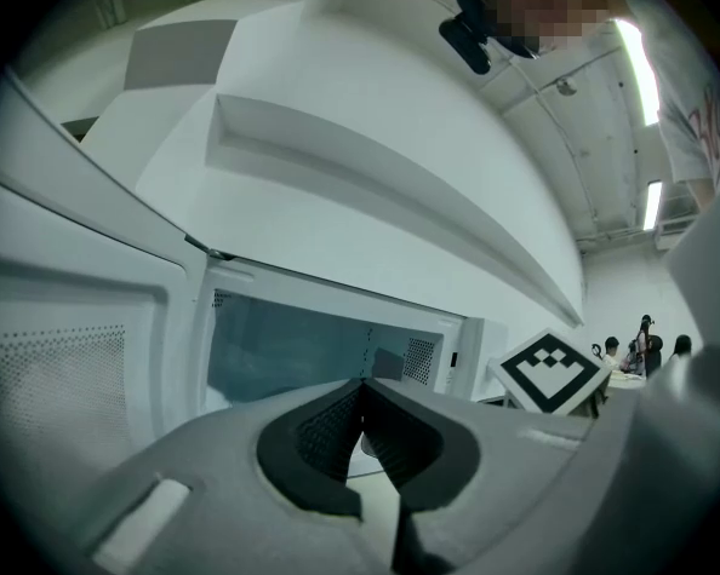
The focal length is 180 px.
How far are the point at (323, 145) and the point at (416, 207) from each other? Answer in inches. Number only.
16.5

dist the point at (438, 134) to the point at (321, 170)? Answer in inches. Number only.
19.6

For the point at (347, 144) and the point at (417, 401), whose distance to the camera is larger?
point at (347, 144)

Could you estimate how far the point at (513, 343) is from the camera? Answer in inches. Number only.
37.5

